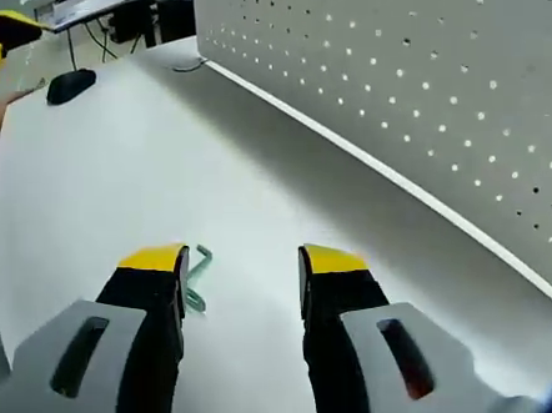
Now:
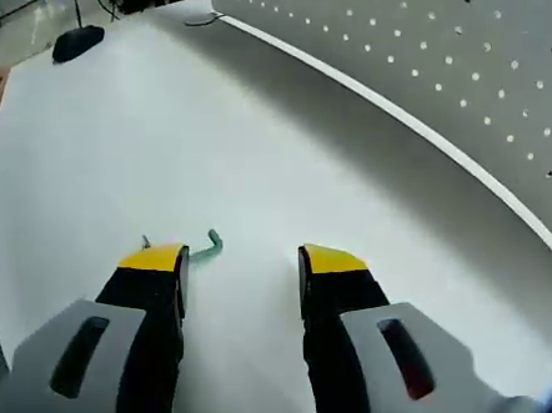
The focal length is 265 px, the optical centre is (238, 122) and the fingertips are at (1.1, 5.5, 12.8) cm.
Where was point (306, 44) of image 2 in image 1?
[287, 93]
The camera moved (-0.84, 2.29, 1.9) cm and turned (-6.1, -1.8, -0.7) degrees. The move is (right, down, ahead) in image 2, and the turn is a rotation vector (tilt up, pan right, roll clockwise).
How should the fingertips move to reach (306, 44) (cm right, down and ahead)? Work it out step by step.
Match in image 1: (287, 93)
Lens distortion: too large to triangulate
Depth ≈ 28.2 cm
Right of the camera ≈ 7.6 cm
Down from the camera ≈ -8.8 cm
Offset = (right, down, depth) − fingertips = (7.6, -8.8, 28.2) − (1.1, 5.5, 12.8) = (6.5, -14.3, 15.4) cm
Is that point where the fingertips would close? no
